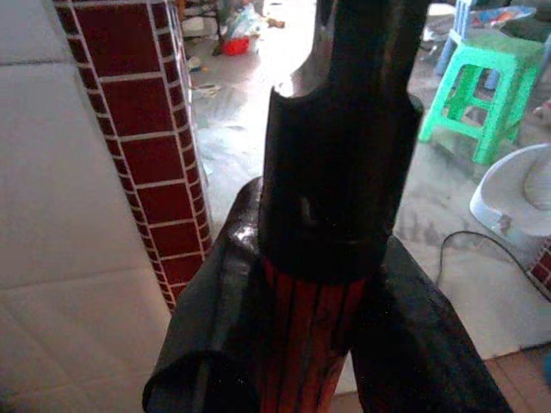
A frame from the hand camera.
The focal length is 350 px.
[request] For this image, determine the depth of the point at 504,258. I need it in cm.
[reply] Roughly 103 centimetres from the viewpoint.
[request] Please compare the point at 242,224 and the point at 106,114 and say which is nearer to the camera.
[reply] The point at 242,224, I think.
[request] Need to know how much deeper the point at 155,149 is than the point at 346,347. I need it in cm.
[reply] I'd say 20 centimetres.
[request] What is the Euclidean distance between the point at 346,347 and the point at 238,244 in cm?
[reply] Straight line: 3 centimetres.
